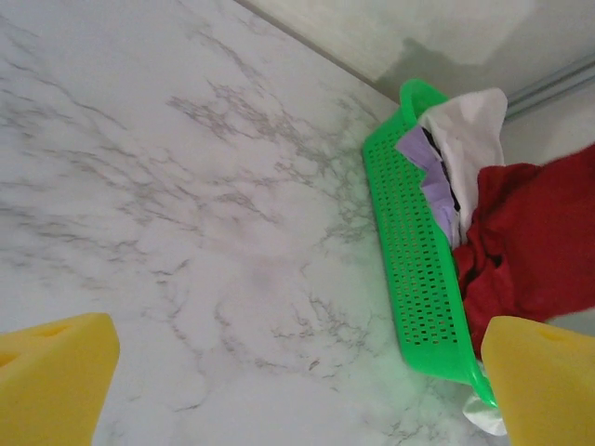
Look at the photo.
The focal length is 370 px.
- How far does the white t-shirt at 469,130 lie from the point of view of this shot (mm)? Leave out the unit.
= 482
- How much farther off is the lilac cloth at 432,177 than the surface at 277,369 (mm)? Leave out the unit.
= 73
- The white t-shirt at 469,130 to the lilac cloth at 432,177, how far (mm)? Leave out the unit.
= 166
- Estimate the distance between the camera and the basket at 414,260. In mm, please. Leave out the unit.
= 392
- Checking: how far is the surface at 444,283 from my camera right now (mm)? Leave out the unit.
= 353
- What distance is the surface at 495,80 from the camera at (mm)? Leave out the unit.
= 612
- How far from the camera would you say the surface at 379,389 is (mm)? Leave out the unit.
= 371
- What's the range from the camera to the surface at 479,276 (mm)? Leave out the unit.
= 354
